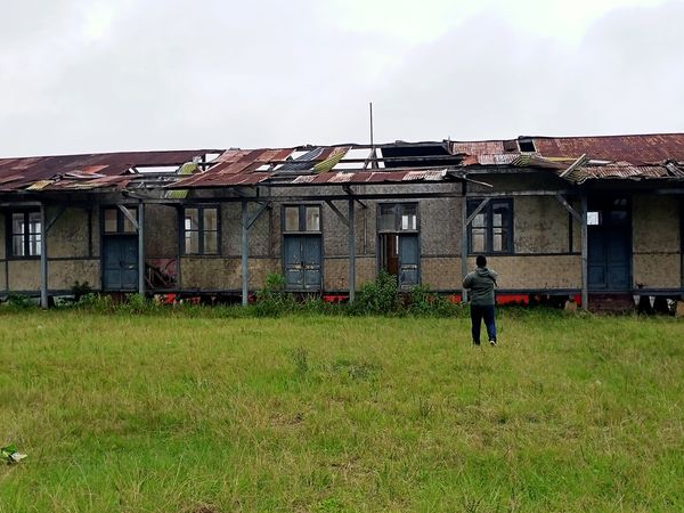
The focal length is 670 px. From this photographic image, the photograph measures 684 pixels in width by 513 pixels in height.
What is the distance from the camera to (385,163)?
1846cm

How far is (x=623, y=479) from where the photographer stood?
4.52m

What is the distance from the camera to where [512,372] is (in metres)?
8.06

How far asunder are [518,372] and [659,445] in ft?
9.50

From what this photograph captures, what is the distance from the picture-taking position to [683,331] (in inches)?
467

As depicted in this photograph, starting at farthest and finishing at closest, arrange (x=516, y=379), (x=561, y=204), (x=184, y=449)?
(x=561, y=204) → (x=516, y=379) → (x=184, y=449)

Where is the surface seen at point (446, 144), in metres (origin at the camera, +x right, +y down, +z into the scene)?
(2.94, -3.16, 18.98)

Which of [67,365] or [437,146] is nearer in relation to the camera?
[67,365]

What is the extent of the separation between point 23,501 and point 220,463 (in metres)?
1.32

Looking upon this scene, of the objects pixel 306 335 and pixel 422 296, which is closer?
pixel 306 335

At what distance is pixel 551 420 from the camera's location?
607 centimetres

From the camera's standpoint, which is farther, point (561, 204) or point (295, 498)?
point (561, 204)

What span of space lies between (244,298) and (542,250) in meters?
7.52

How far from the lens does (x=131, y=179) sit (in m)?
17.8

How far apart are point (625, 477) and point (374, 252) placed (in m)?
13.5

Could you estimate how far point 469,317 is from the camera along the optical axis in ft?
48.0

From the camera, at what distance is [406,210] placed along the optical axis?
17.8m

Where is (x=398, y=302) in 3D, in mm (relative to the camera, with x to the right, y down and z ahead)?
(1315, 1075, 15657)

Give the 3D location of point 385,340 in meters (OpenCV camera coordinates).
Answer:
(0.71, 1.35, 10.87)

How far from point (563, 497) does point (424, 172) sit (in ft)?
39.7

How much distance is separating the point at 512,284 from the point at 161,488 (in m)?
13.5

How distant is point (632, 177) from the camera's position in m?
14.2

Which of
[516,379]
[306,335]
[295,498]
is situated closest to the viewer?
[295,498]
